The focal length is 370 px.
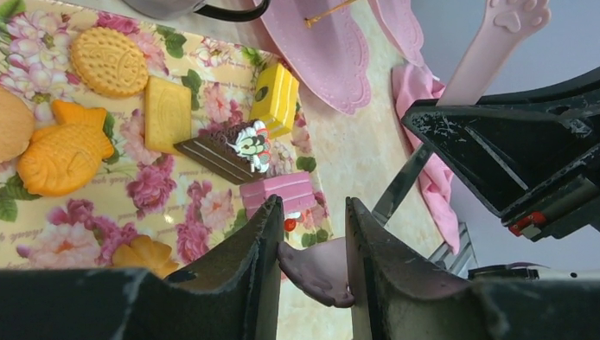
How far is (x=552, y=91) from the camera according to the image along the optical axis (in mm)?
196

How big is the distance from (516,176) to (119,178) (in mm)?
236

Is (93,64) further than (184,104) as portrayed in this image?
No

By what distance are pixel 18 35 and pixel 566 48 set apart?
0.802 meters

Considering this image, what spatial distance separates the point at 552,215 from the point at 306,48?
0.335 metres

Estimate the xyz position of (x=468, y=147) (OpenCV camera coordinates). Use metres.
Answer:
(0.098, -0.013, 0.213)

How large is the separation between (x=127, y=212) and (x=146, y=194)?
1.8 cm

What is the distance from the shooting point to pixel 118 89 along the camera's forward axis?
0.790ft

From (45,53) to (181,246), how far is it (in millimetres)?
146

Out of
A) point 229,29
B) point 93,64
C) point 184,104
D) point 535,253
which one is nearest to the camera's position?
point 93,64

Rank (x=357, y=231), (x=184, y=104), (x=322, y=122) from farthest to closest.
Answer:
(x=322, y=122)
(x=184, y=104)
(x=357, y=231)

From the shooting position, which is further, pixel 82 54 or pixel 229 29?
pixel 229 29

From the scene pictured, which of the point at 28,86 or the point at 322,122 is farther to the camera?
the point at 322,122

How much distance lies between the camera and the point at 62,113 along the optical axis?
0.213 m

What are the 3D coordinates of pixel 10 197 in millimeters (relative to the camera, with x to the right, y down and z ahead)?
(-147, 14, 195)

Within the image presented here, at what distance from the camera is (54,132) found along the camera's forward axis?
0.204 m

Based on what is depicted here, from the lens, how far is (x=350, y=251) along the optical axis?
115 mm

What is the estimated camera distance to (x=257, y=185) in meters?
0.304

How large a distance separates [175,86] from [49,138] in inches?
3.95

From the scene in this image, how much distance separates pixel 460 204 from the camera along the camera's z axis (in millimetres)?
818

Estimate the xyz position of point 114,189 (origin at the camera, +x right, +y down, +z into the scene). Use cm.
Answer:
(-11.5, 1.2, 23.6)

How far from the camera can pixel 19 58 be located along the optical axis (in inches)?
8.36

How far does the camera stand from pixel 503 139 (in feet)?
0.660
